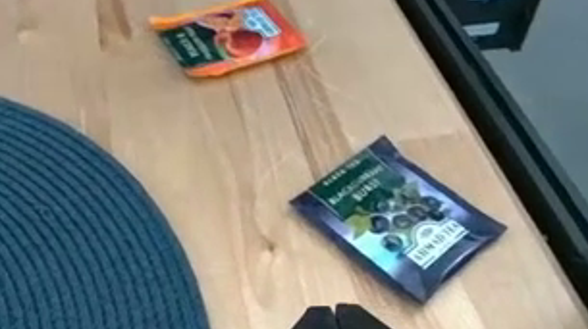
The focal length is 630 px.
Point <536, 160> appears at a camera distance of 12.8 inches.
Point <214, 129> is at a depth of 12.7 inches.
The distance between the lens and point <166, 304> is 9.7 inches.
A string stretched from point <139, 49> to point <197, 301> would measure 6.9 inches.
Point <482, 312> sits 10.2 inches from the camera.
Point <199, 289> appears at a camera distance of 10.0 inches.
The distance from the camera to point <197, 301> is 9.8 inches.
